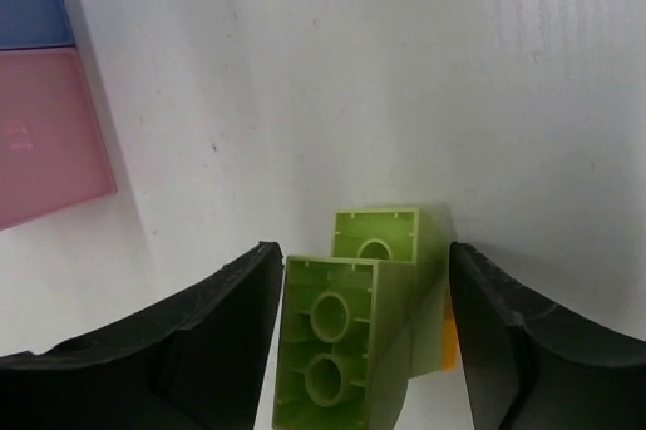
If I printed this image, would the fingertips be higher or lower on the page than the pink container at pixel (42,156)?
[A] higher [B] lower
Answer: B
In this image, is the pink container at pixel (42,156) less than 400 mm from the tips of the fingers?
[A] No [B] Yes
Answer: B
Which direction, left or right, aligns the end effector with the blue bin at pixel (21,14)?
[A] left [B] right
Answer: A
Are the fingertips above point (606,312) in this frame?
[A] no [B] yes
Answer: B
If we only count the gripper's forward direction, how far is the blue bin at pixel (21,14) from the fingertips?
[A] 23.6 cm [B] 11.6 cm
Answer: B
